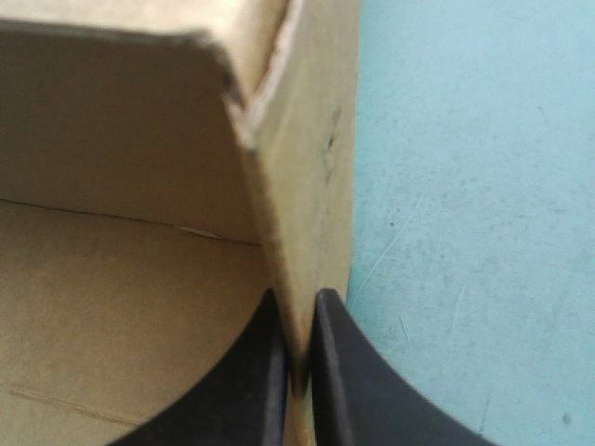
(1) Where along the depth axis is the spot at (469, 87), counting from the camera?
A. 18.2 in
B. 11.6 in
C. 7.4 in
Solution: B
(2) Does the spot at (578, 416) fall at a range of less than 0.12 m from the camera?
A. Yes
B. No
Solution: B
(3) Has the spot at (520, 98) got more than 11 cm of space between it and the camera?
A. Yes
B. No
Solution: A
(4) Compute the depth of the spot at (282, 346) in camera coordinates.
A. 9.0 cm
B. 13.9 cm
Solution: A
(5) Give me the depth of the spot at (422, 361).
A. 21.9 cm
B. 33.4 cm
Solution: A
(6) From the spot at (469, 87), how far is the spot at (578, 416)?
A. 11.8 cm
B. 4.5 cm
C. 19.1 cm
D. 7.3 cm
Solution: C
